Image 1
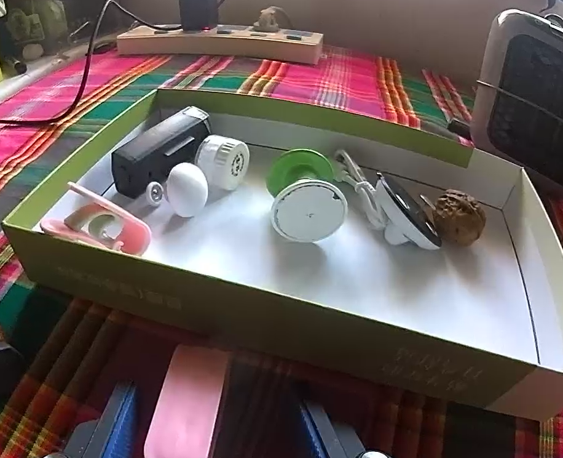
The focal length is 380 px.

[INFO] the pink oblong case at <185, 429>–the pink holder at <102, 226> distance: 9.1cm
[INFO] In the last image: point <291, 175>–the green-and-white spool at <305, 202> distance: 2.6cm
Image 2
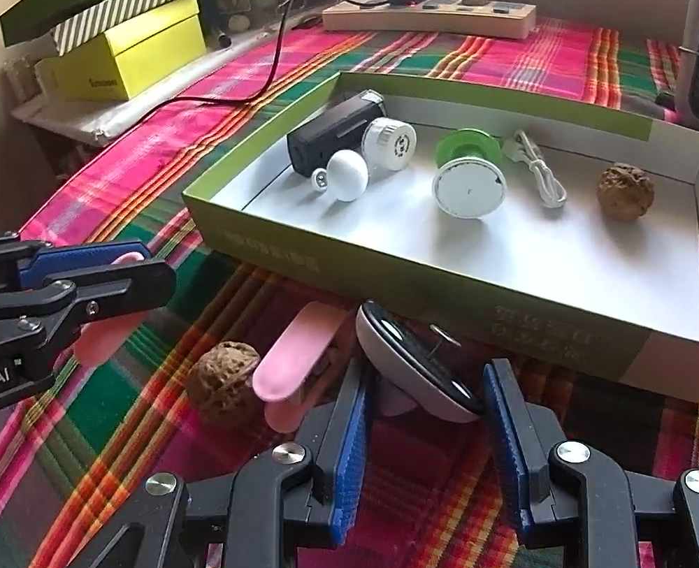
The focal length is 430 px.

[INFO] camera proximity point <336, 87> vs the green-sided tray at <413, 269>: The green-sided tray at <413, 269>
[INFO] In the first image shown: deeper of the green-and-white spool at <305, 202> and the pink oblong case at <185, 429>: The green-and-white spool
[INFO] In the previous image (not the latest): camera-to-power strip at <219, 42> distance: 40.8cm
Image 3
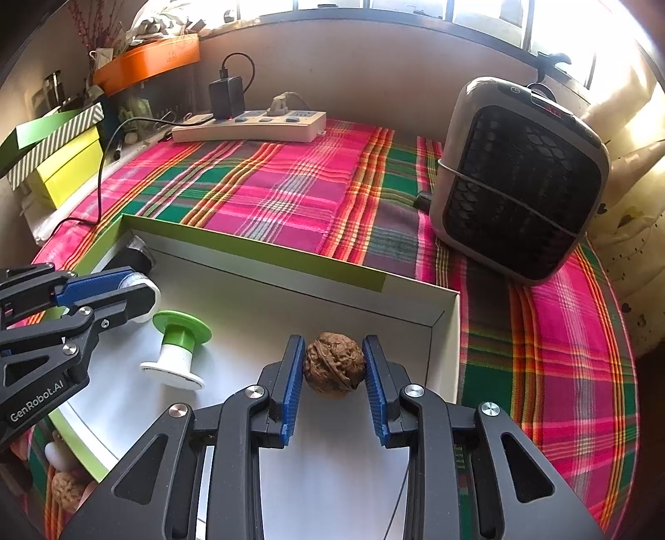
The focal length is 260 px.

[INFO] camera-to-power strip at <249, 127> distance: 29.4cm
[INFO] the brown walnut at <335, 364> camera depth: 10.3cm
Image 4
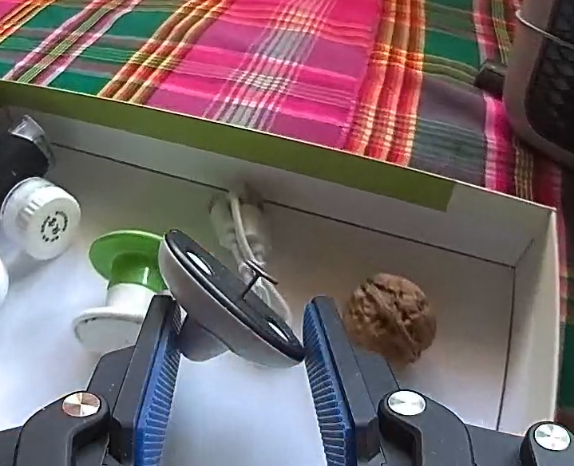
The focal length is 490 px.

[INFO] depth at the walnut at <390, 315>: 14.0cm
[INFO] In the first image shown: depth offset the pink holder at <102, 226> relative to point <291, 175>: -4.1cm
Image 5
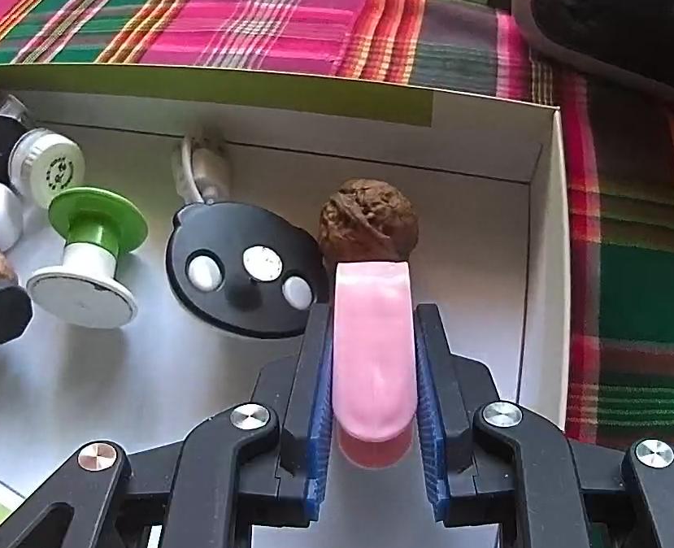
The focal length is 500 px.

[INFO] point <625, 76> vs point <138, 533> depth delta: 9.5cm
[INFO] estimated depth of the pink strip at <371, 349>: 10.6cm
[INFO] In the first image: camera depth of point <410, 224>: 16.3cm
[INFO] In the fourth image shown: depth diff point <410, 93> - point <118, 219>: 5.6cm
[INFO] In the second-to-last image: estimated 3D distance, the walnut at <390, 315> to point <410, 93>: 14.4cm
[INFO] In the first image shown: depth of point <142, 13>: 57.2cm
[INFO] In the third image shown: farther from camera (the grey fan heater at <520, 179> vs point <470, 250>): Point <470, 250>
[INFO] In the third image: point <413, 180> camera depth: 24.7cm
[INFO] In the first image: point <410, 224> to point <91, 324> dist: 14.2cm
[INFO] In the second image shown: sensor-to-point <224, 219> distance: 18.7cm
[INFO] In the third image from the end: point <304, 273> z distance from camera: 13.5cm
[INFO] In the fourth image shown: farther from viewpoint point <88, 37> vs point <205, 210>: Point <88, 37>
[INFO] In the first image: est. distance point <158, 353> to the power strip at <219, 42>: 38.8cm
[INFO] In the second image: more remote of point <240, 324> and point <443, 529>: Point <240, 324>
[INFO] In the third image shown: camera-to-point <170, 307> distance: 14.0cm
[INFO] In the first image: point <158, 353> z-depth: 12.9cm
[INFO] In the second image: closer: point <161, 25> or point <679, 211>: Point <679, 211>
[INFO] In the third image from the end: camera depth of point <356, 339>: 13.4cm
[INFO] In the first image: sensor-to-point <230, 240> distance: 17.5cm
